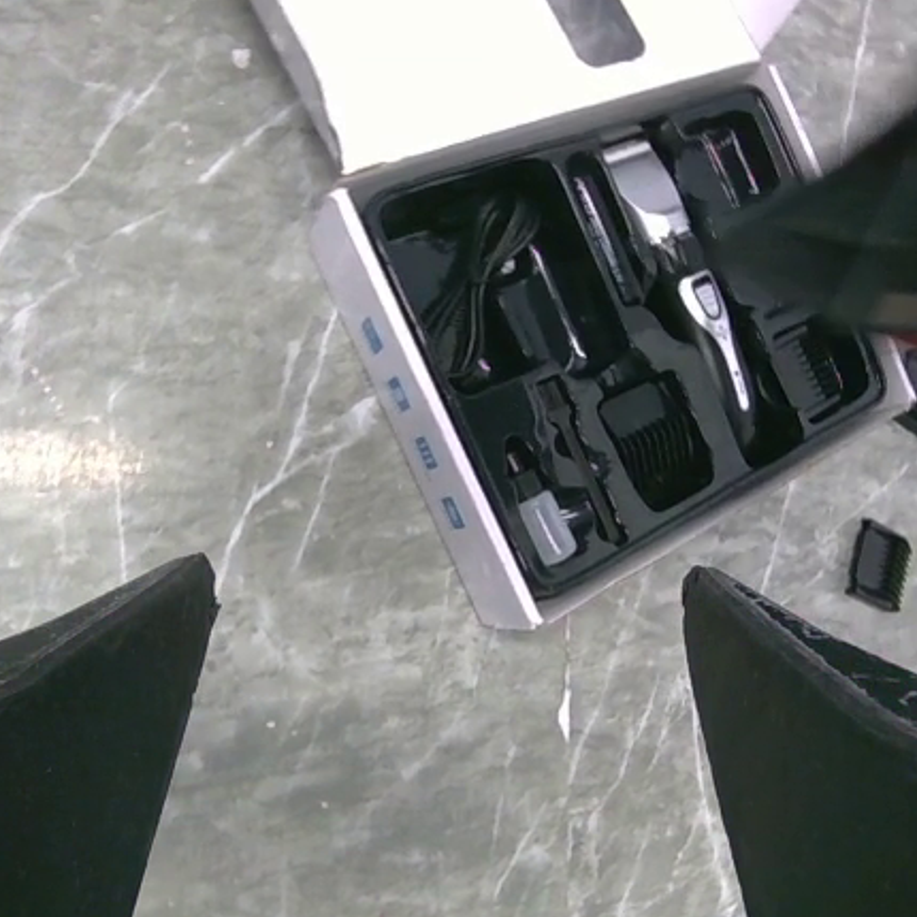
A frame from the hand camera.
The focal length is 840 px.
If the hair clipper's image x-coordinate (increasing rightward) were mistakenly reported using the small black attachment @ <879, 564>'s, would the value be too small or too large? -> Too large.
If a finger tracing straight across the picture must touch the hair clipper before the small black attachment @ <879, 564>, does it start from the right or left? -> Left.
